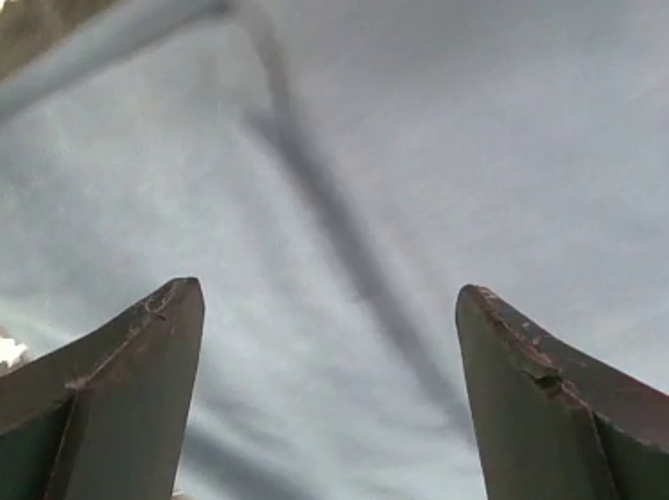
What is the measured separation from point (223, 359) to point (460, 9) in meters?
0.143

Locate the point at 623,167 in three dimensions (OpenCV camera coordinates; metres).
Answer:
(0.096, -0.028, 0.231)

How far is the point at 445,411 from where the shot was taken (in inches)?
10.96

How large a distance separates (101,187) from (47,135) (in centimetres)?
2.2

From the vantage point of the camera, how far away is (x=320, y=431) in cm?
27.6

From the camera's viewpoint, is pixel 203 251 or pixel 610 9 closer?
pixel 610 9

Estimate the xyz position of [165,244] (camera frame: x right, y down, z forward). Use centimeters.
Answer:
(-5.4, -0.2, 22.6)

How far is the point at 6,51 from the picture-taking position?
189 mm

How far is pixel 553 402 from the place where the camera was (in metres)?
0.089

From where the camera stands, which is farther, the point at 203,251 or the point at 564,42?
the point at 203,251

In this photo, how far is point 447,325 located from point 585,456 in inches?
7.07

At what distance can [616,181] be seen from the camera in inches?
9.20

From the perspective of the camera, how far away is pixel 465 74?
20.9 cm

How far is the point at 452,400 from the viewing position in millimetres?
276

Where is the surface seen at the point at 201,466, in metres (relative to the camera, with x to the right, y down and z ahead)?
(-0.052, 0.085, 0.277)

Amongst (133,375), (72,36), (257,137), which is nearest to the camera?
(133,375)

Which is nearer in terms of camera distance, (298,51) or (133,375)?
(133,375)

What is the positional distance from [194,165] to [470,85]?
0.088 metres

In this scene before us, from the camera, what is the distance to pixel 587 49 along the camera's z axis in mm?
209

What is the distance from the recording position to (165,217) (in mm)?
221

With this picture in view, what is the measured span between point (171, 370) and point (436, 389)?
6.46 inches

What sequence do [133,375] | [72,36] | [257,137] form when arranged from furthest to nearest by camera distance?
1. [257,137]
2. [72,36]
3. [133,375]
